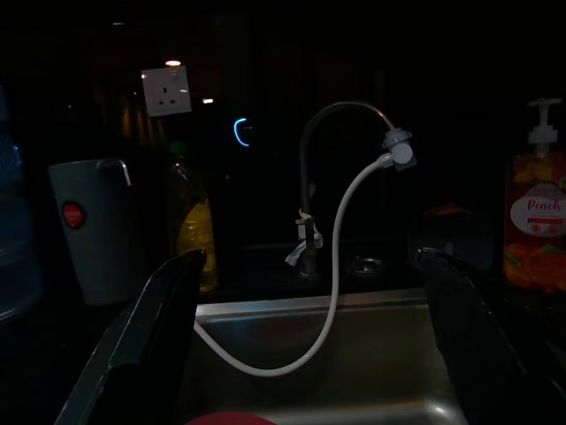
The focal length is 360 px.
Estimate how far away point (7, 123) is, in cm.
58.7
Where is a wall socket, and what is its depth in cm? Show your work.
Pixel: (165, 86)
Edges: (163, 68), (169, 113)
Span in pixels = √((169 - 163)² + (113 - 68)²) = 45 px
Physical span ≈ 7.8 cm
Depth = focal length · physical span / span in pixels = 360 · 7.8 / 45 = 62.4 cm
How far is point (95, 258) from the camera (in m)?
0.57
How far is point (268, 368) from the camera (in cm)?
58.0
